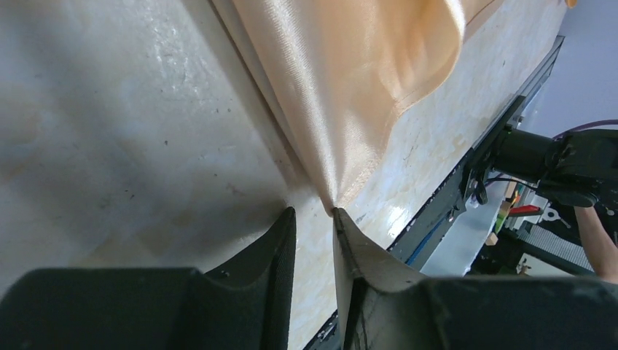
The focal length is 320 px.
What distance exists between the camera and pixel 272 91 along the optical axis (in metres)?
0.113

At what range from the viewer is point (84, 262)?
0.288ft

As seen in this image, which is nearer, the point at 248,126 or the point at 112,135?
the point at 112,135

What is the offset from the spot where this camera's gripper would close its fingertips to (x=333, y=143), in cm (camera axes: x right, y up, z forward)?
(0.9, 3.4, -0.6)

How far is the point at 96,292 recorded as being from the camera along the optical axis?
3.2 cm

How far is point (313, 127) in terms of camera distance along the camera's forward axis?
128 millimetres

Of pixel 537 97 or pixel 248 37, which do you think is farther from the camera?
pixel 537 97

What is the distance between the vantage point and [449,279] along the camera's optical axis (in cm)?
3.3

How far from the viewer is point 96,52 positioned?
0.233 ft

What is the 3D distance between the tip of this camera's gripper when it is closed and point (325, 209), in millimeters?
16

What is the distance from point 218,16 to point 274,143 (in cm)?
5.0

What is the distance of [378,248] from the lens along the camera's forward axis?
96 mm

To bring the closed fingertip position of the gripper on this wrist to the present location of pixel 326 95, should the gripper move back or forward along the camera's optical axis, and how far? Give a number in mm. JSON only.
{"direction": "back", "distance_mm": 19}

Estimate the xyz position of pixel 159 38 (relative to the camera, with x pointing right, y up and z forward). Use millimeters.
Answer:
(-40, 35, 80)

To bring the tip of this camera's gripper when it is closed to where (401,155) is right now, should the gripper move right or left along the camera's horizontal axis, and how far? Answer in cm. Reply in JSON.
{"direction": "right", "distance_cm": 6.2}

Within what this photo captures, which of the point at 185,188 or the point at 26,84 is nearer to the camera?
the point at 26,84

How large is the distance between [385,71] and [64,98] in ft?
0.447

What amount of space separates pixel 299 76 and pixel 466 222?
1.646 feet

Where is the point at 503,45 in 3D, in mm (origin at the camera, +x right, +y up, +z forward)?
(189, 130, 312)

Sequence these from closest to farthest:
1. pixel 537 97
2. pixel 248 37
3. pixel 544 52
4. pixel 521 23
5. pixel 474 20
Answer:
pixel 248 37 < pixel 474 20 < pixel 521 23 < pixel 544 52 < pixel 537 97

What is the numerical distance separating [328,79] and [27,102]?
0.310ft

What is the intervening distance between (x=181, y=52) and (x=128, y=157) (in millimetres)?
32

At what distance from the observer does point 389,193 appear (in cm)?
23.9

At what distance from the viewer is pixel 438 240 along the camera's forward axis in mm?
407

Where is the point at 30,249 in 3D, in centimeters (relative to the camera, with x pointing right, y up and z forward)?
(-7.0, -1.8, 7.7)

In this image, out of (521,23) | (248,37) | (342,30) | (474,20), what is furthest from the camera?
(521,23)

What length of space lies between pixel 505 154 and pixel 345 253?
409 millimetres
